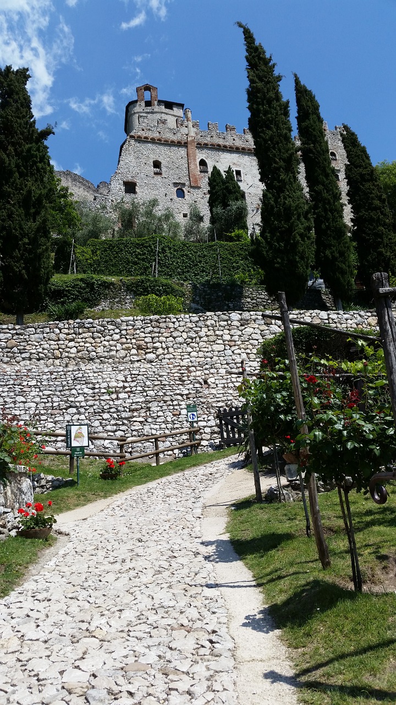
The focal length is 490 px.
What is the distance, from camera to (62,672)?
3500mm

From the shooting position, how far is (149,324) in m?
16.3

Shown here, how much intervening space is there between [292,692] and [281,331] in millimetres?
14075

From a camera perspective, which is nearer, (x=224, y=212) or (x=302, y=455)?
(x=302, y=455)

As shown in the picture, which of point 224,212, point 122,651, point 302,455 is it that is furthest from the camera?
point 224,212

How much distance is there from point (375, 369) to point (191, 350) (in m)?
10.9

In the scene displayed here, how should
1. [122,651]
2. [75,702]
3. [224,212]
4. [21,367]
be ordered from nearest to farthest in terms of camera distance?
[75,702] → [122,651] → [21,367] → [224,212]

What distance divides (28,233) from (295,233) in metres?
9.63

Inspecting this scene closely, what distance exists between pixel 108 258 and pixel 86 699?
24814mm

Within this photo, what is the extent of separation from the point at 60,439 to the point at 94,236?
69.8 ft

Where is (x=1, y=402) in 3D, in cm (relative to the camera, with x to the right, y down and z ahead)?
(-586, 148, 1457)

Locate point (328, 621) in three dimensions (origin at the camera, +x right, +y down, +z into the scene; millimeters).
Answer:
(1016, 2094, 3820)

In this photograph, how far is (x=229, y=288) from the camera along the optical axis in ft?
72.9

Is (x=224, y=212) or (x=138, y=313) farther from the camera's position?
(x=224, y=212)

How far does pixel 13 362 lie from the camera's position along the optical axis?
1530 cm

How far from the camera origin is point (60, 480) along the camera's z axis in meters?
11.0

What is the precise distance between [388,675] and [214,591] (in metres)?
2.16

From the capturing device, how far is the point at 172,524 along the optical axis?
7.73 m

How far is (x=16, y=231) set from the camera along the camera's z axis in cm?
1655

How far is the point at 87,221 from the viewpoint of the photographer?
108 ft

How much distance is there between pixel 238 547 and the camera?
6.22 meters

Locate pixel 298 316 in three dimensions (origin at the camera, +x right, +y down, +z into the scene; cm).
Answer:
(341, -123, 1664)

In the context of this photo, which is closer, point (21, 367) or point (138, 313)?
point (21, 367)
